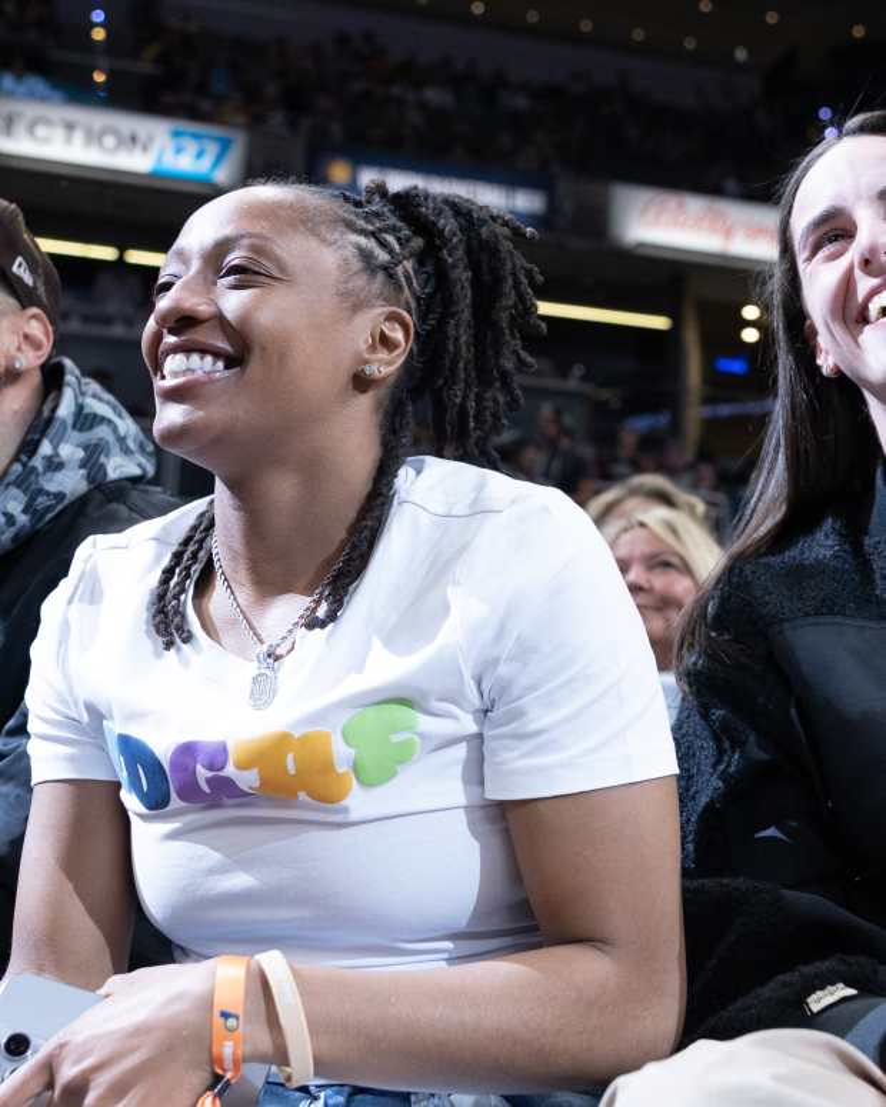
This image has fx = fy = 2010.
(1) What's the distance to the silver chain necklace at pixel column 275, row 647 from the camera position? A rough figure will do. Don't use digits.
Solution: Five feet.
(2) Could you tell me whether the white t-shirt at pixel column 359, row 726 would fit into a gap 0.8 feet wide? Return a boolean.
Solution: False
